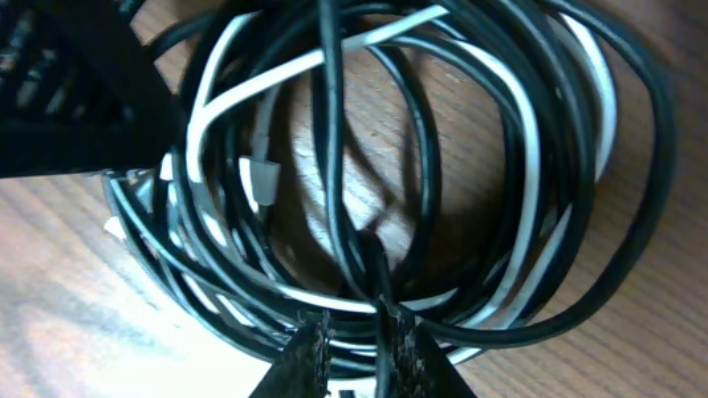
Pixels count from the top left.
How far is point (3,122) from where the picture was taken in cm? Number only.
Answer:
6.6
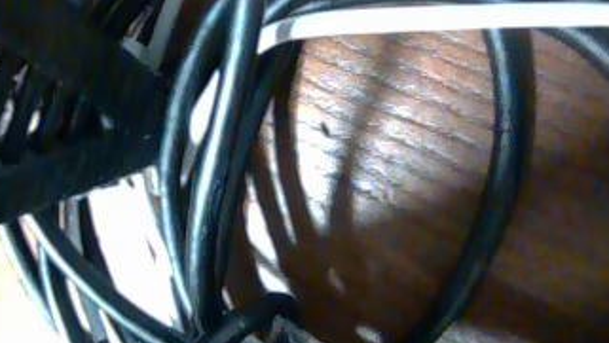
How far is point (80,122) from where the picture was taken in cm? Number only.
Answer:
8.9
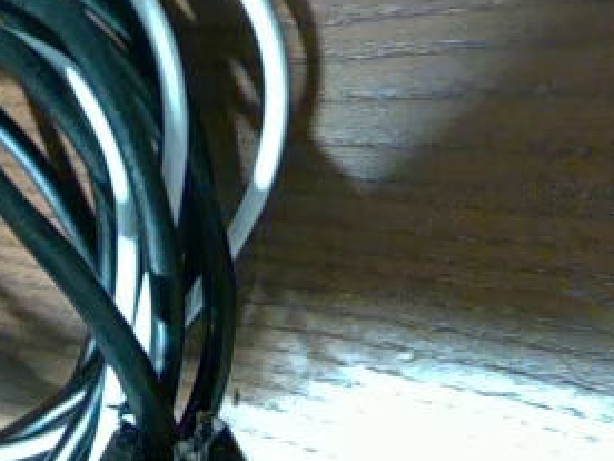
How far is point (410,1) from where the picture was taken in cm? Number only.
Answer:
9.6
